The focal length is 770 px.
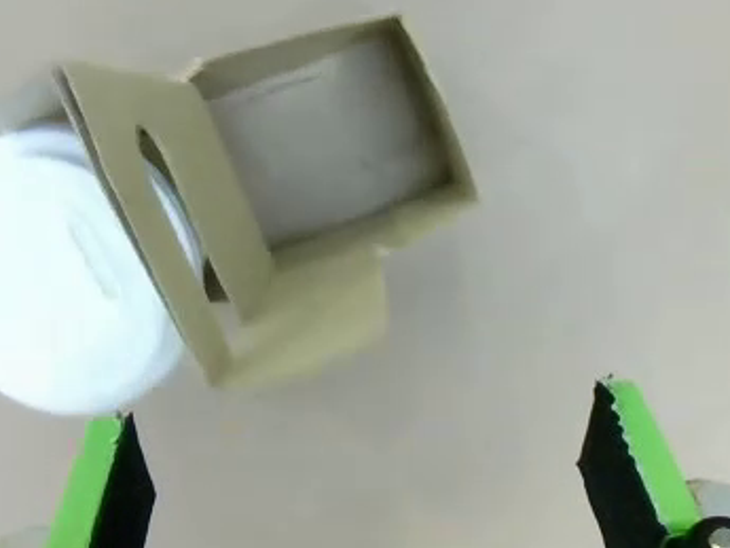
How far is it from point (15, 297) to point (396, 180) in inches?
8.69

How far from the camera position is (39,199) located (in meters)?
0.21

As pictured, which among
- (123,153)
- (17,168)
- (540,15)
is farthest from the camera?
(540,15)

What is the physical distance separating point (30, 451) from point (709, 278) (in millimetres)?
401

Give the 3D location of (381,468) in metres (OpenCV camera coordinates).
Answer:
(0.010, 0.108, 0.416)

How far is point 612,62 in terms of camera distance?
383 mm

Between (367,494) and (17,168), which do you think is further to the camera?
(367,494)

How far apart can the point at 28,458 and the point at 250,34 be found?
0.899 ft

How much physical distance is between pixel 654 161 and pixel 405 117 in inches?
5.41

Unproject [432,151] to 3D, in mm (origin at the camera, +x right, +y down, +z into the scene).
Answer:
(35, -63, 389)

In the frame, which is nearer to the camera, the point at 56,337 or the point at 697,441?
the point at 56,337

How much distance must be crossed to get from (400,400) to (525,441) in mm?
74

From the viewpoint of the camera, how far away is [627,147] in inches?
15.34

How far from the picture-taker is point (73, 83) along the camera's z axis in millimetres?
167

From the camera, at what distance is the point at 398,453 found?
0.41 meters

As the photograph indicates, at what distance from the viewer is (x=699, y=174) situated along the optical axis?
392 millimetres

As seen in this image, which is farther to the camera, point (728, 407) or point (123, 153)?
point (728, 407)

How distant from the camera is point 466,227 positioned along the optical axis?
0.40 meters

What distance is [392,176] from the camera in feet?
1.28

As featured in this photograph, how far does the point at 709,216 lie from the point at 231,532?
0.32 meters

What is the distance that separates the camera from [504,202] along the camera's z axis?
1.291 feet

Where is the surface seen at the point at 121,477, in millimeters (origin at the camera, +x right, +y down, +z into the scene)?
(-41, 35, 124)

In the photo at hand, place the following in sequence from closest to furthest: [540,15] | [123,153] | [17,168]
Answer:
[123,153]
[17,168]
[540,15]
